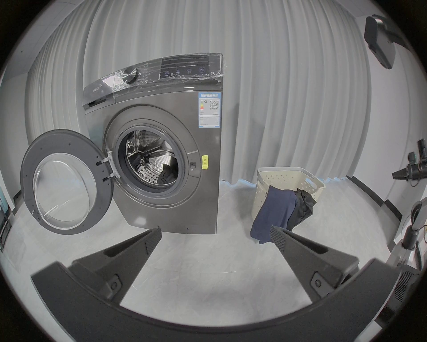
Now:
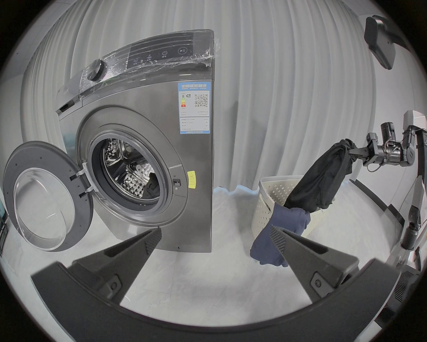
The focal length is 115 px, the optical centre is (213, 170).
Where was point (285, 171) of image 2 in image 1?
[282, 164]
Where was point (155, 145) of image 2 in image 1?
[178, 136]
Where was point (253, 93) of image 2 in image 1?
[252, 96]
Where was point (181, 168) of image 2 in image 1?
[197, 154]
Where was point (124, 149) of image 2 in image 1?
[139, 144]
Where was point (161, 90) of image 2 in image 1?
[186, 97]
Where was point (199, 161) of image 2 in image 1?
[211, 148]
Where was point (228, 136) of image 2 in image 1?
[230, 134]
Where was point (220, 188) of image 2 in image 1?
[223, 182]
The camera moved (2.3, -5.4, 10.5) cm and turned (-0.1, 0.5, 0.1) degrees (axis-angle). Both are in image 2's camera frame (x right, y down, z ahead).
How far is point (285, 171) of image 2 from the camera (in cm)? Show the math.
Same point in image 1: (282, 164)
Lens distortion: too large to triangulate
Estimated depth ≈ 92.3 cm
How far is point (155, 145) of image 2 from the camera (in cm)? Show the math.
Same point in image 1: (178, 136)
Lens distortion: too large to triangulate
Estimated depth ≈ 26.7 cm
